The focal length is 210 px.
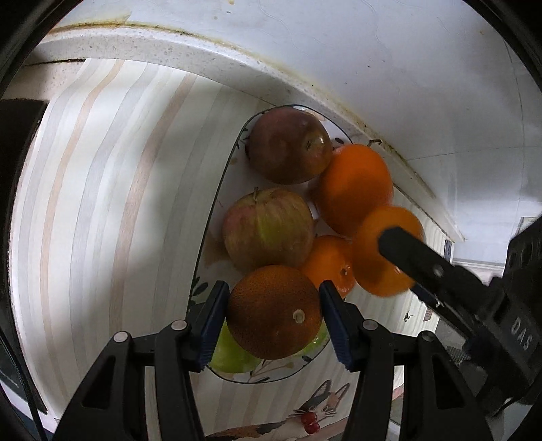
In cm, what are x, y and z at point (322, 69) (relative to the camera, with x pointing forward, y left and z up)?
(13.8, -4.4, 14.0)

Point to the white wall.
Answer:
(339,51)

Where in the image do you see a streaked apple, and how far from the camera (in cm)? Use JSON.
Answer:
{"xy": [267, 227], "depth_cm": 12.2}

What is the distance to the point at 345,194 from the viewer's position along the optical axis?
0.16 m

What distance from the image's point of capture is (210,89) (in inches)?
6.30

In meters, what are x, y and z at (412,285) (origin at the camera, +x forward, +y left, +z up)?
(0.113, -0.094, -0.037)

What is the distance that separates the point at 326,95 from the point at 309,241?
0.15 metres

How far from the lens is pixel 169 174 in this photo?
0.496 feet

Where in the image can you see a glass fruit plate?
(216, 203)

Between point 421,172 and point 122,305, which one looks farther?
point 421,172

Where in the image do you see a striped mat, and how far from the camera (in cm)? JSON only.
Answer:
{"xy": [102, 190], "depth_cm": 12.5}

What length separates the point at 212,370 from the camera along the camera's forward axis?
5.59 inches

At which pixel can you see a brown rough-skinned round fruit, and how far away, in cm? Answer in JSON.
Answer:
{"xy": [271, 308], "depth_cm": 8.4}

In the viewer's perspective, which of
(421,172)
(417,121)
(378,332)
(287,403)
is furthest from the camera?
(421,172)

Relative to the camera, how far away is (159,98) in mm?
139

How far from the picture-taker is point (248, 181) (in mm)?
161

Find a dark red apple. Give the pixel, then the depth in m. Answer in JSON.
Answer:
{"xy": [288, 145], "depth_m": 0.132}

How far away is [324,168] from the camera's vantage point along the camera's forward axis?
0.509 ft

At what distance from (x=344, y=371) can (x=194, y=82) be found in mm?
433

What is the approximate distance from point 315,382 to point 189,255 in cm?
25.0

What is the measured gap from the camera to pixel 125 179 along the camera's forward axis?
13.4 centimetres

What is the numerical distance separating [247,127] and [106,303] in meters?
0.19

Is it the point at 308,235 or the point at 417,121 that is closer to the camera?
the point at 308,235
